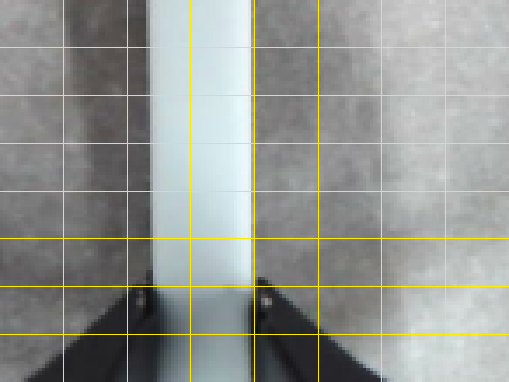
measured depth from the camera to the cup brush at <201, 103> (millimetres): 112
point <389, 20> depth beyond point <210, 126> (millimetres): 32
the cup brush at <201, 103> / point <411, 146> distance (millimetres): 53
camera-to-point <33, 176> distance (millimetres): 130
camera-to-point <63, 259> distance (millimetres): 131
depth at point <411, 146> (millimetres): 145
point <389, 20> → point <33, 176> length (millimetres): 80
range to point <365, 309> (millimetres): 143
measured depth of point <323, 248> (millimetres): 141
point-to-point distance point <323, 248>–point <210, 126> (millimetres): 42
